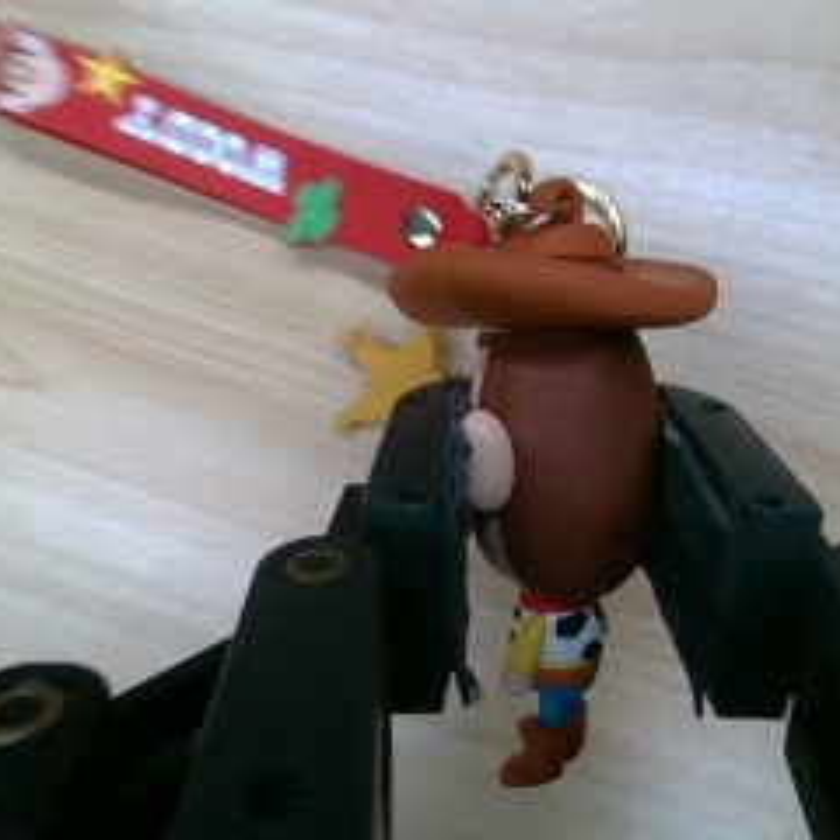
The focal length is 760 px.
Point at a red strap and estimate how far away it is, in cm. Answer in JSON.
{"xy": [68, 92], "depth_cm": 14.4}
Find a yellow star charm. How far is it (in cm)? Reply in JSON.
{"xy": [397, 365], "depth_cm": 15.2}
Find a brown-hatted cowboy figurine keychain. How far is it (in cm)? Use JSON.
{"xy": [561, 428], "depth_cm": 8.9}
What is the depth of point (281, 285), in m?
0.15
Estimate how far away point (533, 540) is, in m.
0.09
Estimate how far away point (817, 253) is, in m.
0.15
